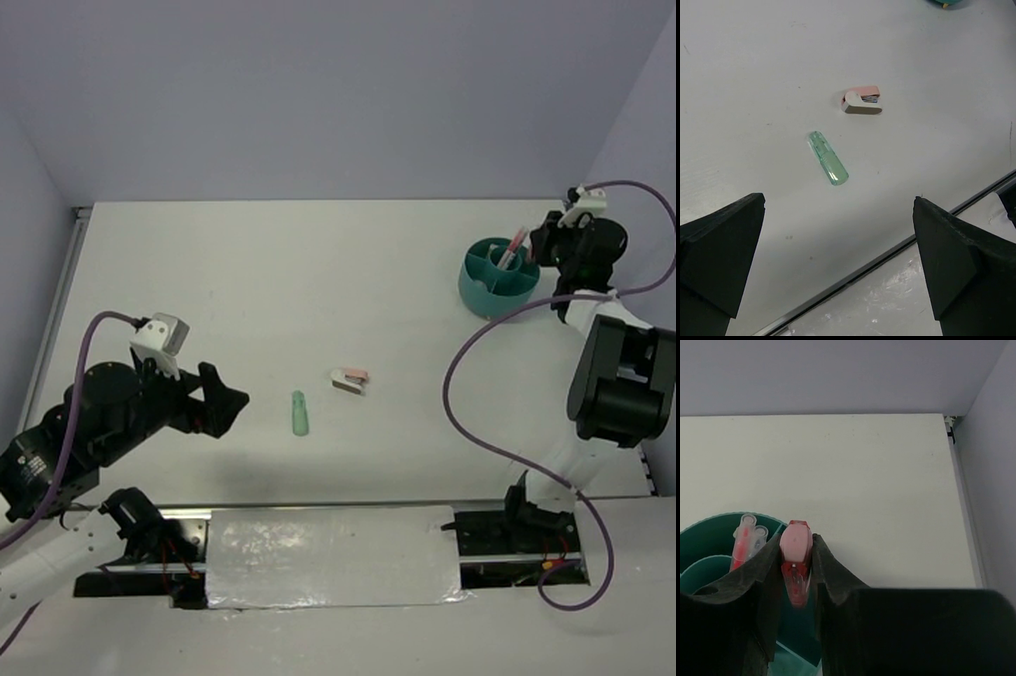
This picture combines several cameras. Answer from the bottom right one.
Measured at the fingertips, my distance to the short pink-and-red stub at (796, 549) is 2.8 cm.
